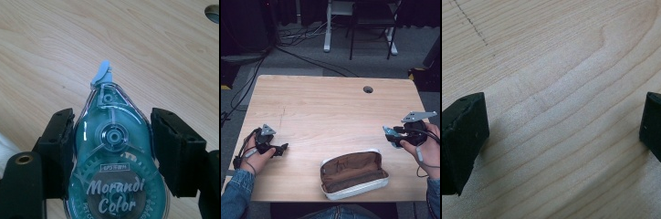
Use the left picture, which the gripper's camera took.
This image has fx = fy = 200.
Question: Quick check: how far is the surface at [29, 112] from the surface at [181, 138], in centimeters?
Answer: Approximately 20.9 centimeters.

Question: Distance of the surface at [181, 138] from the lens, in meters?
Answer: I'd estimate 0.075 meters.

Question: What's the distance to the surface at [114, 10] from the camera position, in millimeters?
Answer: Around 334 millimeters.

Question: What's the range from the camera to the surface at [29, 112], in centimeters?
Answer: It's roughly 24.1 centimeters from the lens.

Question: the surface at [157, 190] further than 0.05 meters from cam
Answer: Yes

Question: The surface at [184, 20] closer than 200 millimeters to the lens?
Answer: No

